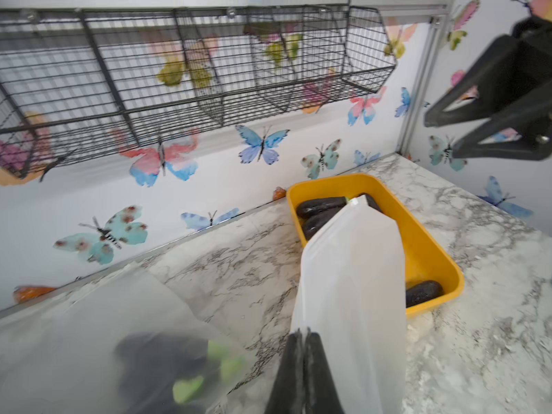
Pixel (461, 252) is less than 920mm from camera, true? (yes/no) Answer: yes
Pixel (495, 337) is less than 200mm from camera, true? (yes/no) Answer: no
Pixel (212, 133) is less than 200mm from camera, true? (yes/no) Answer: no
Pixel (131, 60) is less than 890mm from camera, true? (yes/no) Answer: yes
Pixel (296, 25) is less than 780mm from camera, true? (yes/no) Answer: yes
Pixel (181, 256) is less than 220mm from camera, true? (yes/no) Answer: no
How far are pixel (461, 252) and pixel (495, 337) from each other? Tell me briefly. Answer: Best guess: 177mm.
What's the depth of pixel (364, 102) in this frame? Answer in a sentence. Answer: I'd estimate 651mm.
